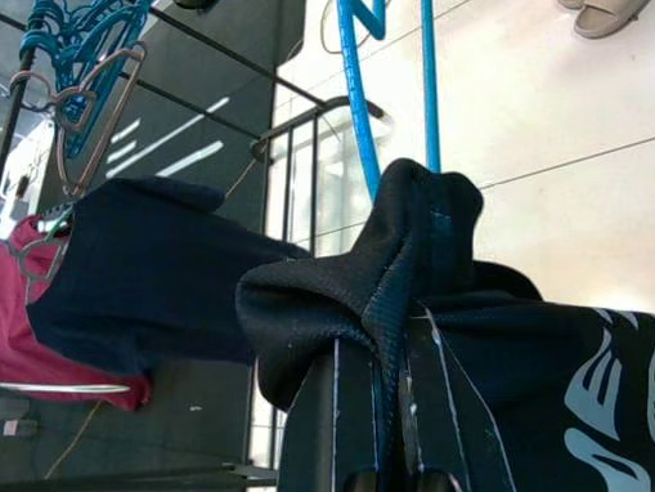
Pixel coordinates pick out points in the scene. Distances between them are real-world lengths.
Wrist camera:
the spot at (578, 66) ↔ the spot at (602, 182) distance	275 millimeters.
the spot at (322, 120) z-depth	1625 millimeters.
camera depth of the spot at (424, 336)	88 millimeters.
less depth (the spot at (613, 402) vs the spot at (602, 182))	The spot at (613, 402).
